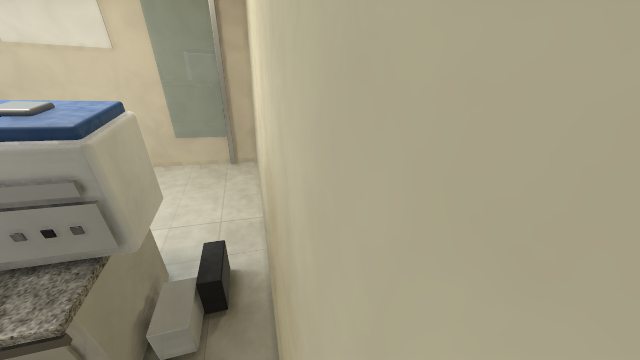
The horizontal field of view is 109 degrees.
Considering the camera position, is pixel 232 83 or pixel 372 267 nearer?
pixel 372 267

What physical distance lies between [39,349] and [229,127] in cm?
293.4

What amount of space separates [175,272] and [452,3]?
2.441 metres

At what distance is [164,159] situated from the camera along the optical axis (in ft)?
11.241

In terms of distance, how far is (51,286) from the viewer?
920 mm

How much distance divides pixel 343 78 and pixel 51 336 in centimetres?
132.2

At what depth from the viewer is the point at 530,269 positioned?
5.3cm

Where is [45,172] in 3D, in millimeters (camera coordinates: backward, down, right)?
(-808, -26, -968)

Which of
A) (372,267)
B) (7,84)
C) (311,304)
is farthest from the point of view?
(7,84)

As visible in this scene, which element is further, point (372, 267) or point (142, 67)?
point (142, 67)

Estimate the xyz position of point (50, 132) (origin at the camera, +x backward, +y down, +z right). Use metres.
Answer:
(-0.778, -0.161, -0.915)

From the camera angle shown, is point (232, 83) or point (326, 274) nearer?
point (326, 274)

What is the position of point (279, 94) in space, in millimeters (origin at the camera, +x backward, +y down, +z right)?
(-452, -169, -80)

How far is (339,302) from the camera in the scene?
0.632 ft

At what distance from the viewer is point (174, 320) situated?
1363mm

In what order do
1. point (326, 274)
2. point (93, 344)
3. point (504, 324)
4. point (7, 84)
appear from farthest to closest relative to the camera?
point (7, 84) → point (93, 344) → point (326, 274) → point (504, 324)

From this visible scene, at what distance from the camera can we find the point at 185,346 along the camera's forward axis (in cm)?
142.5

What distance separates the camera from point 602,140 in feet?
0.134

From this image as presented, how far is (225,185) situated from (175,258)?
124.9 centimetres

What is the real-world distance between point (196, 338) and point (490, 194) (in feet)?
6.318

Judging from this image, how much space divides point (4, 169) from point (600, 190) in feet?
4.366

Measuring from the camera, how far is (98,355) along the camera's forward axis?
1.084 metres

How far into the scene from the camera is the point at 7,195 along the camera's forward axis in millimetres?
790
